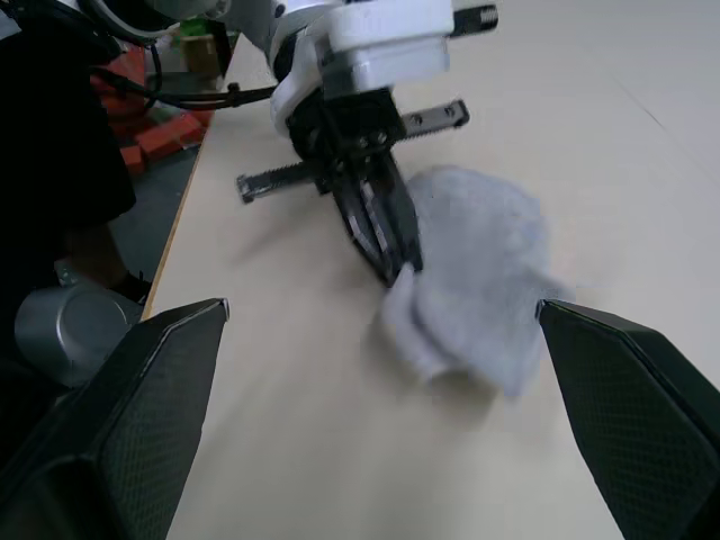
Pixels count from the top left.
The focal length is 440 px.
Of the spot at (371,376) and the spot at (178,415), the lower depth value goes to the spot at (178,415).
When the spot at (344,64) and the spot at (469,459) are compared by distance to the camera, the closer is the spot at (344,64).
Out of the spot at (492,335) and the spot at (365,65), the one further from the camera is the spot at (492,335).
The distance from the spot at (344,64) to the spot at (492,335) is 4.9 inches.
